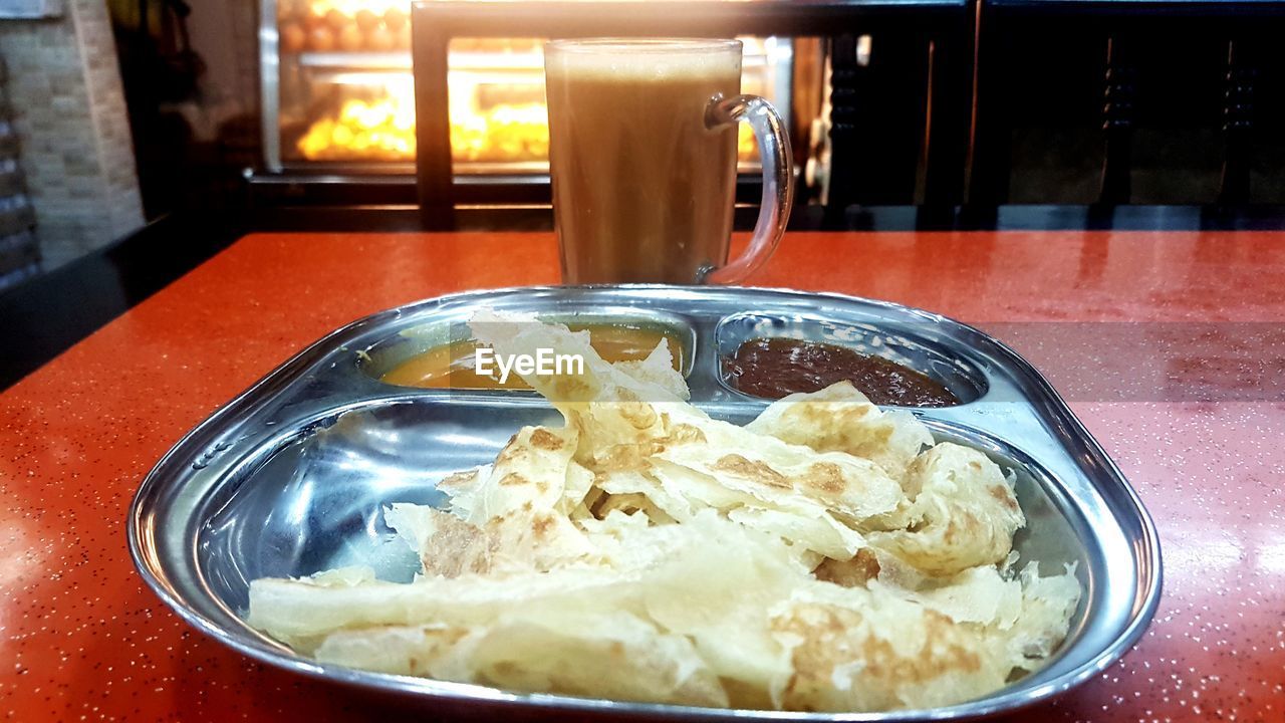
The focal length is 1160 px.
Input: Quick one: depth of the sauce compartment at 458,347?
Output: 17.4 inches
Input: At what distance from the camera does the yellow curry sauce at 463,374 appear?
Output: 16.9 inches
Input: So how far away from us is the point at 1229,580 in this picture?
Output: 11.9 inches
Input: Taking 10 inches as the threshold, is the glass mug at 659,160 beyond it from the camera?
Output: yep
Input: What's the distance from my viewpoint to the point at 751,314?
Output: 17.9 inches
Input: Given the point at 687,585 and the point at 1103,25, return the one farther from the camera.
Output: the point at 1103,25
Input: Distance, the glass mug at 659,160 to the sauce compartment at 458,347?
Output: 4.7 inches
